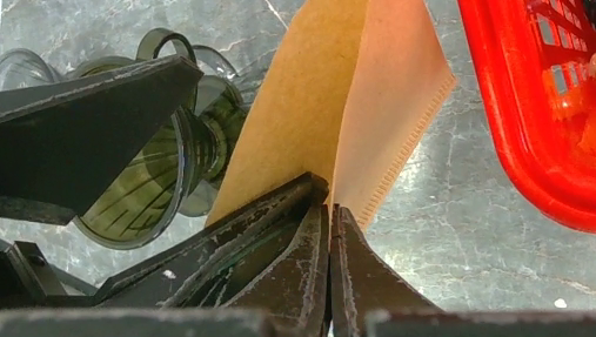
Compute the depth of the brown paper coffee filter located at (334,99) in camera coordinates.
12.6 centimeters
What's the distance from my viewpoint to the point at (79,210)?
18.7 centimeters
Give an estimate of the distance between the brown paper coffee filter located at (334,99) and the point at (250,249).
4.4 centimeters
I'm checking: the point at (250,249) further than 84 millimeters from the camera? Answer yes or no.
yes
